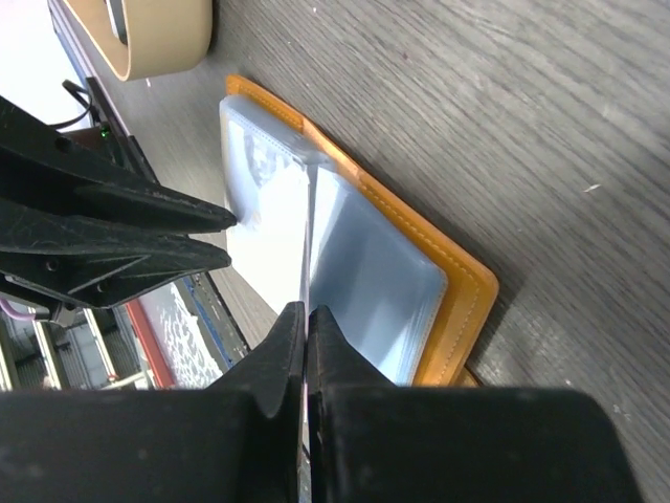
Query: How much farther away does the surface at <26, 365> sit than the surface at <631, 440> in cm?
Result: It's 338.5 centimeters deeper.
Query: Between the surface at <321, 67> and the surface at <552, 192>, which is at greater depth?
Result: I think the surface at <321, 67>.
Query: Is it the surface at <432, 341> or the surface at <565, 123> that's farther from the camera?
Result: The farther one is the surface at <432, 341>.
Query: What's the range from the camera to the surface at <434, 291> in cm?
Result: It's roughly 12.7 centimeters from the lens.
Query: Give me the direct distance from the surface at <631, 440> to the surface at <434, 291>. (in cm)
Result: Straight line: 5.7 centimeters.
